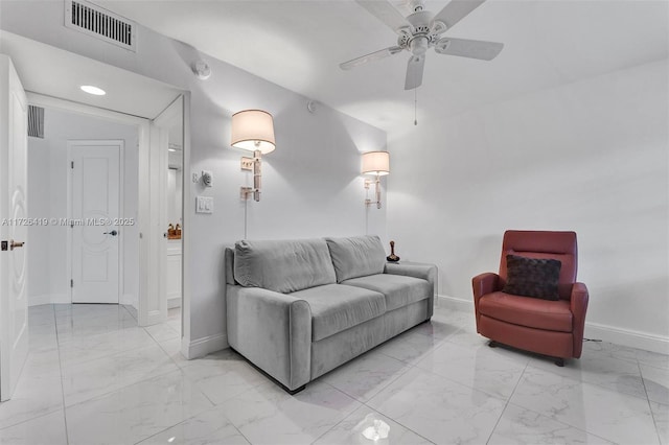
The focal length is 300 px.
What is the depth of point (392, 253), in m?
3.807
